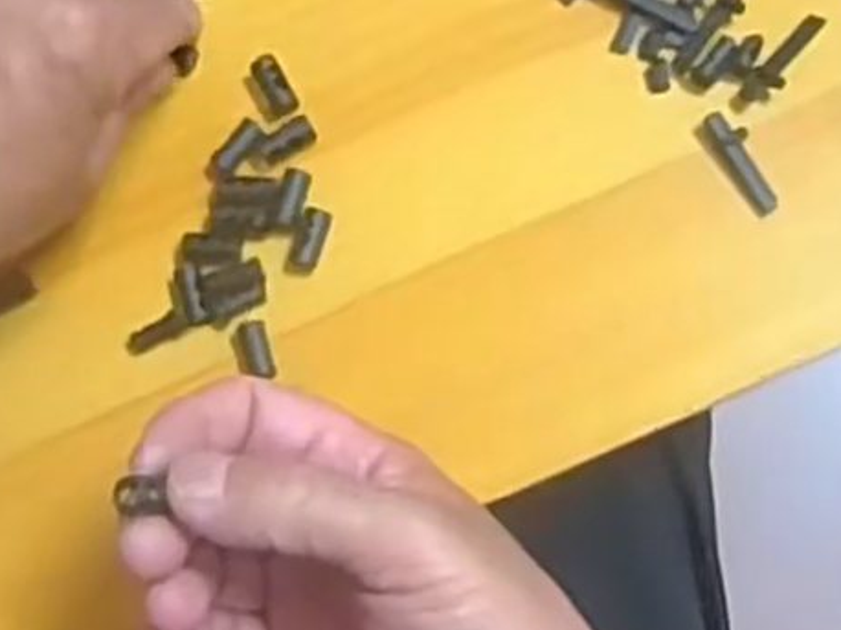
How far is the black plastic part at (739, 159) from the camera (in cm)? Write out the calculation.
Edges: (709, 114), (774, 212)
Actual span ≈ 3.7 cm
Span in the image = √((774 − 709)² + (212 − 114)²) = 118 px
Focal length ≈ 1310 px
Distance = focal length × actual span / span in the image = 1310 × 3.7 / 118 = 41.1 cm
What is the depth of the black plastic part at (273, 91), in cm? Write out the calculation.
Edges: (255, 57), (287, 118)
Actual span ≈ 2.2 cm
Span in the image = √((287 − 255)² + (118 − 57)²) = 69 px
Distance = focal length × actual span / span in the image = 1310 × 2.2 / 69 = 41.8 cm
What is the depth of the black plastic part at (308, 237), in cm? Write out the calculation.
Edges: (318, 208), (298, 275)
Actual span ≈ 2.2 cm
Span in the image = √((318 − 298)² + (275 − 208)²) = 70 px
Distance = focal length × actual span / span in the image = 1310 × 2.2 / 70 = 41.2 cm
